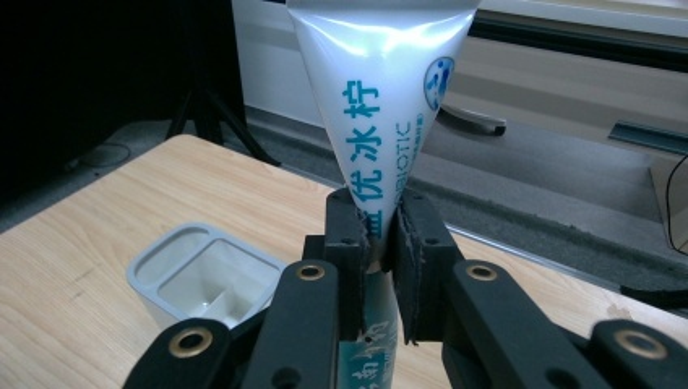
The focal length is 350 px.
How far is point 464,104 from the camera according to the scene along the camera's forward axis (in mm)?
1315

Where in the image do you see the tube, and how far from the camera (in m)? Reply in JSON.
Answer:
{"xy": [382, 104], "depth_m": 0.075}

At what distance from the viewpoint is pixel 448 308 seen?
74mm

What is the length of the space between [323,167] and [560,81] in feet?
3.041

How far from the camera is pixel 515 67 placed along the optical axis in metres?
1.168

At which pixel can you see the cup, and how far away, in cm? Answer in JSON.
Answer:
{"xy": [202, 271], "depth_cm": 30.2}

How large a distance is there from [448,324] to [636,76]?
1.340 meters

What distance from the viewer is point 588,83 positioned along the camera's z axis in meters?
1.102

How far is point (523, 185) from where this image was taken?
4.921 ft

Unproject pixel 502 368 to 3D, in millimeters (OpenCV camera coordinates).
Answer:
(23, 25, 51)

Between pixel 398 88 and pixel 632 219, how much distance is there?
1.706m

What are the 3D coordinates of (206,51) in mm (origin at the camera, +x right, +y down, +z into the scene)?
(-534, -562, 1374)

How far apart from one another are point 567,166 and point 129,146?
201.9cm

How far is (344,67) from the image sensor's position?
0.237 feet

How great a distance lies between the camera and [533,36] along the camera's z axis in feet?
2.704

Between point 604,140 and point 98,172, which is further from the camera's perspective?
point 98,172

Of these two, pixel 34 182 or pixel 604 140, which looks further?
pixel 34 182

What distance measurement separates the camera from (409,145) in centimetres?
8.1

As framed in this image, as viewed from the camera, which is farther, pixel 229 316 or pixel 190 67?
pixel 190 67
